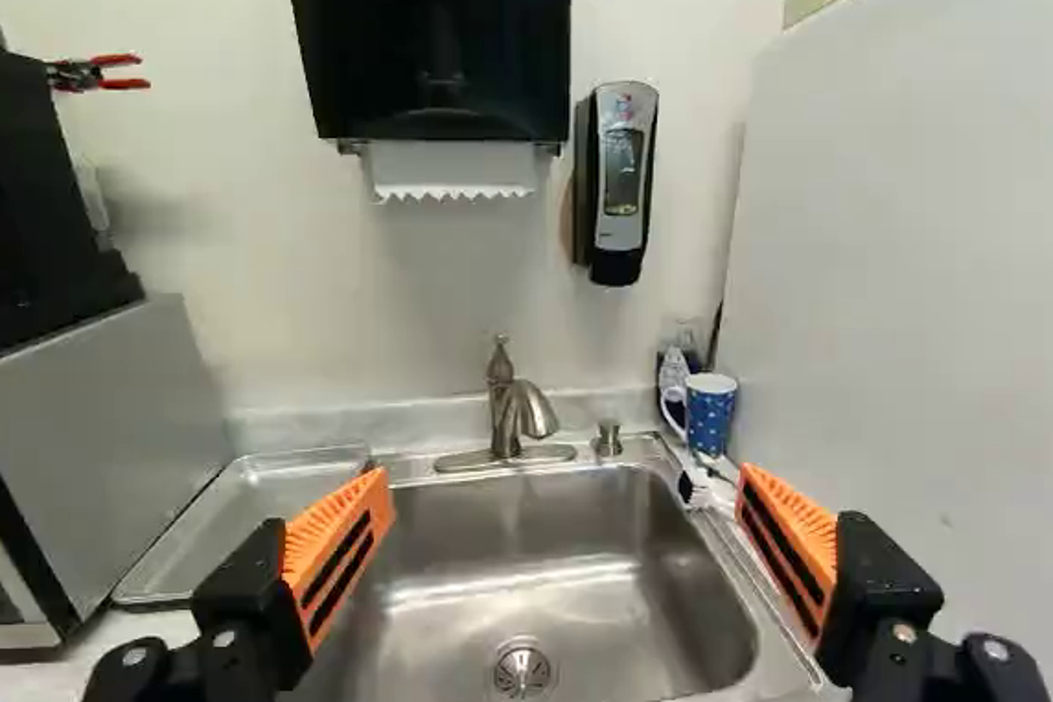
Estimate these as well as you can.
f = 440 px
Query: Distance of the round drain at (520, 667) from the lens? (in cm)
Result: In camera coordinates, the round drain at (520, 667) has a depth of 67.8cm.
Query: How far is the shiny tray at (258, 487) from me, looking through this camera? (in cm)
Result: In this image, the depth of the shiny tray at (258, 487) is roughly 75.0cm.
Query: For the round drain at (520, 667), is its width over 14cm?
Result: No
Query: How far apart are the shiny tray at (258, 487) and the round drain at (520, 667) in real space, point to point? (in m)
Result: The direct distance between the shiny tray at (258, 487) and the round drain at (520, 667) works out to 0.530m.
